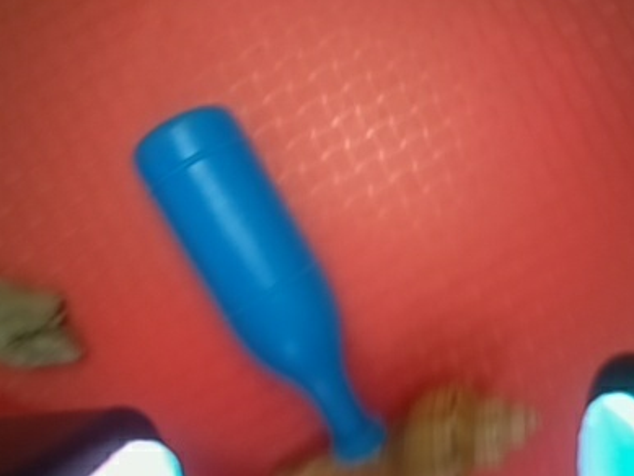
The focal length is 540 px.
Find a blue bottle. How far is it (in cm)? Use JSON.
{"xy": [201, 170], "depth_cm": 16.1}
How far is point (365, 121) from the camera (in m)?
0.186
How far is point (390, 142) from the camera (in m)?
0.187
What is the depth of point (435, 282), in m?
0.189
